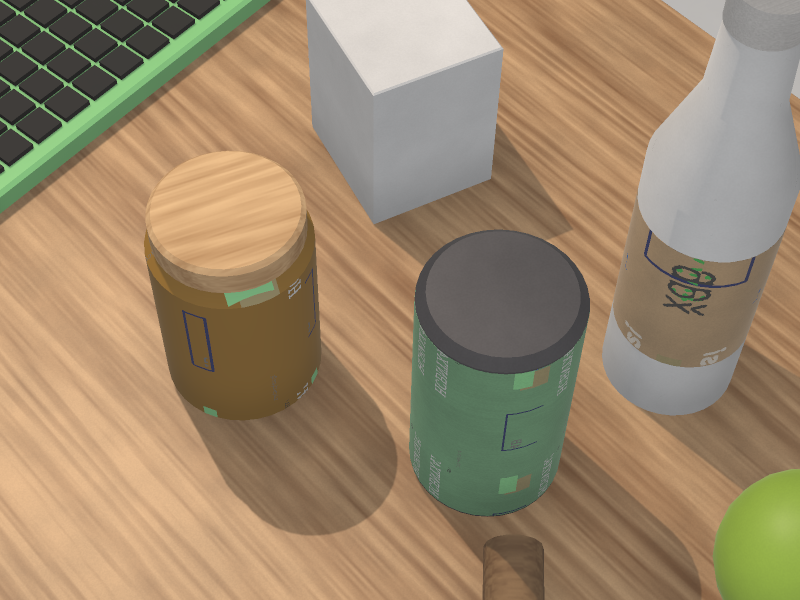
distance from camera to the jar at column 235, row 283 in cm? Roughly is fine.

roughly 58 centimeters

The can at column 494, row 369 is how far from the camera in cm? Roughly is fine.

roughly 54 centimeters

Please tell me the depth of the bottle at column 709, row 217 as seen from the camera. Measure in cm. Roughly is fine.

roughly 56 centimeters

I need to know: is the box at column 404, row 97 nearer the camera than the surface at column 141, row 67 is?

yes

